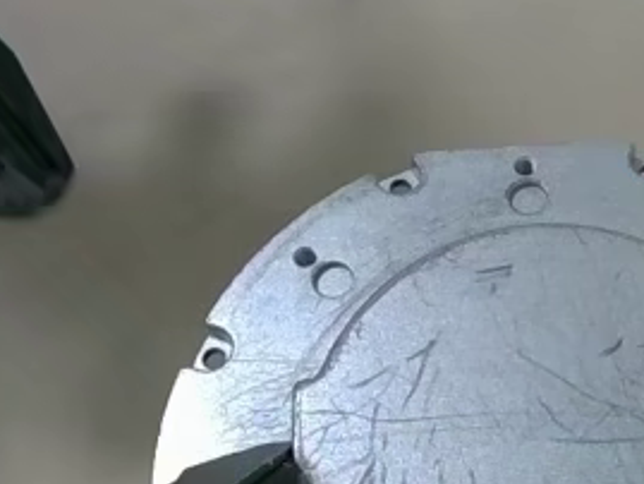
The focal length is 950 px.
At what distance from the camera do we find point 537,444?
9.5cm

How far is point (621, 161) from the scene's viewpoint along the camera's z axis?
0.370ft

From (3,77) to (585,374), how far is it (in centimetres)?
8.8

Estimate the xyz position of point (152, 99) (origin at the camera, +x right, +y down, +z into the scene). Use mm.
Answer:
(-36, -30, 215)

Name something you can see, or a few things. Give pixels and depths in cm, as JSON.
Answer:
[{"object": "lid", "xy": [561, 363], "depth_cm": 10.0}]

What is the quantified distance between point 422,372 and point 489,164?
0.095ft

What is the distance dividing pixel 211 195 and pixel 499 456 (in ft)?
0.367

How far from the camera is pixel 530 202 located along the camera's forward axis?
0.112m

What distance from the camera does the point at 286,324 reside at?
11.0 centimetres

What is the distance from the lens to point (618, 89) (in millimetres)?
190

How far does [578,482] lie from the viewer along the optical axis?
9.2 centimetres

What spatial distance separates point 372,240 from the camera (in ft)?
0.372

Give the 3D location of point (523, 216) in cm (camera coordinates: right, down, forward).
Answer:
(2.4, -0.3, 11.0)

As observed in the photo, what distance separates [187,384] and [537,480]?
1.62 inches

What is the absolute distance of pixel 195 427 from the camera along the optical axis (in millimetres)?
106
